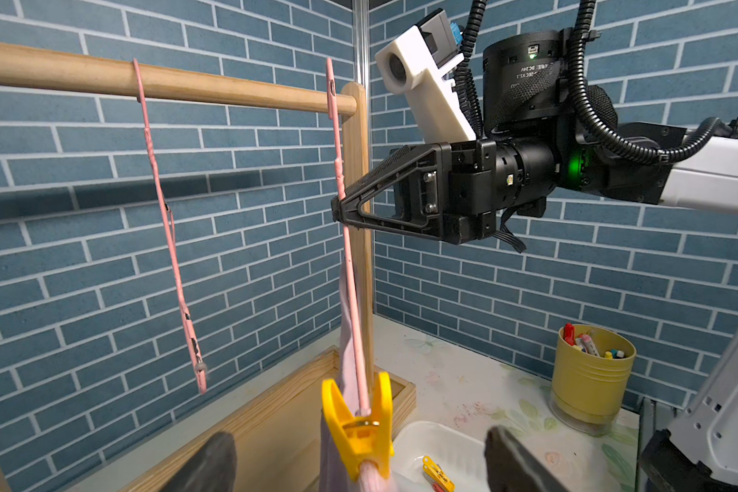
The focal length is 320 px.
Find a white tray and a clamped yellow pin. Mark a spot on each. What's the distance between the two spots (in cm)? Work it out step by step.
White tray: pixel (424, 438), depth ≈ 54.1 cm
Clamped yellow pin: pixel (357, 447), depth ≈ 14.4 cm
Difference across the image ≈ 24.1 cm
Depth difference = 54.1 - 14.4 = 39.7 cm
Straight-line distance = sqrt(difference across the image^2 + depth difference^2) = sqrt(24.1^2 + 39.7^2) = 46.4 cm
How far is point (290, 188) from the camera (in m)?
0.803
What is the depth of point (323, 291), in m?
0.958
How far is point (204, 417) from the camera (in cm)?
65.6
